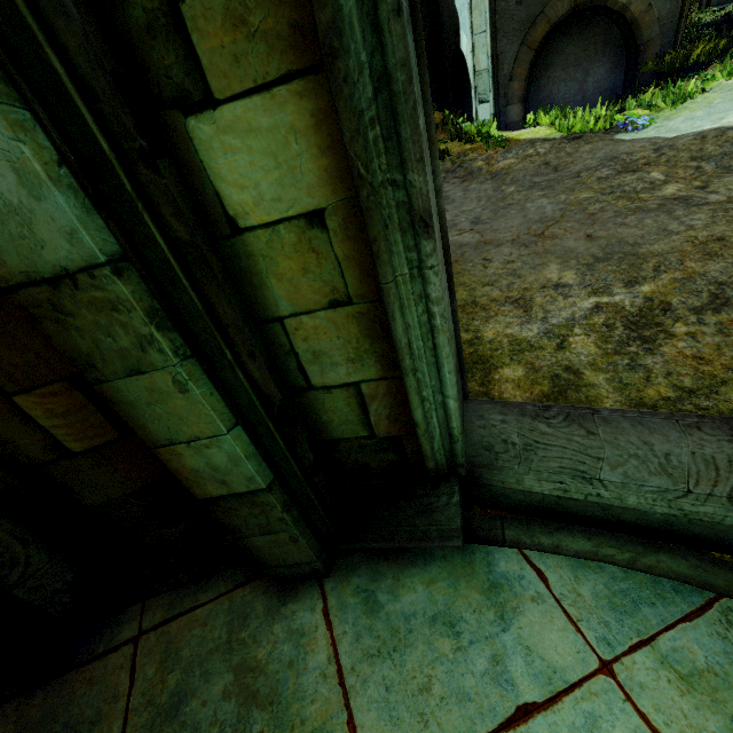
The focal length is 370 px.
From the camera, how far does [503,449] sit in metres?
2.27

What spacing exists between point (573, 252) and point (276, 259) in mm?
4203

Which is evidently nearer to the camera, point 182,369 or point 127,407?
point 182,369

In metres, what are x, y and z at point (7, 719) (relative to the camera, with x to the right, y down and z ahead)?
(-1.99, 1.96, 2.03)

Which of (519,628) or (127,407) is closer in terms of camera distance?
(127,407)

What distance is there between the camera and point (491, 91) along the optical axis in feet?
29.6

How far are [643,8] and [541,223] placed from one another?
785 cm

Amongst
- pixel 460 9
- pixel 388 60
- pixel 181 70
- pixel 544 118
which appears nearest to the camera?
pixel 388 60

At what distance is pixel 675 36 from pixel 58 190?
13.3 metres

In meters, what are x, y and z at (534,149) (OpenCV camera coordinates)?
(3.41, -4.41, 7.44)

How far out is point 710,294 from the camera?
10.8ft

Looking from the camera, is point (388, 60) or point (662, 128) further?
point (662, 128)

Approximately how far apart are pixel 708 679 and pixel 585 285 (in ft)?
10.9

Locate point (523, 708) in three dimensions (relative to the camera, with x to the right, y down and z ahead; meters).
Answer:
(0.67, 1.46, 1.56)

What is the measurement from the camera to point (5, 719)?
2.03 meters

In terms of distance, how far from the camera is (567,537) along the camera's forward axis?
2.01 metres

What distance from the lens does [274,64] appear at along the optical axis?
1.05m

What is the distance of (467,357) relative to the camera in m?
3.52

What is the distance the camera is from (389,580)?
6.88ft

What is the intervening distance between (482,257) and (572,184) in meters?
2.77

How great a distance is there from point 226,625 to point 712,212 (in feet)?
20.3

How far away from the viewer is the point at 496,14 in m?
8.31

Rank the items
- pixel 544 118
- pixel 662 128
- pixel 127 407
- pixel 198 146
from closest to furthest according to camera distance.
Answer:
pixel 198 146 < pixel 127 407 < pixel 662 128 < pixel 544 118
